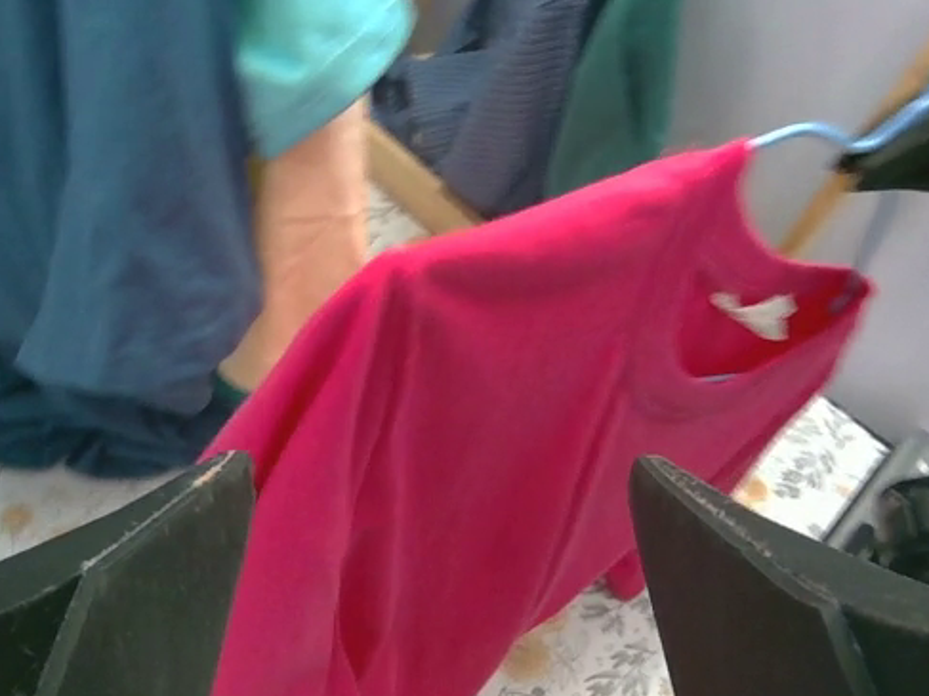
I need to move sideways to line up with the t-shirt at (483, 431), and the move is 1.3 cm right.
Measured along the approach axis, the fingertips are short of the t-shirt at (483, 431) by 5.7 cm.
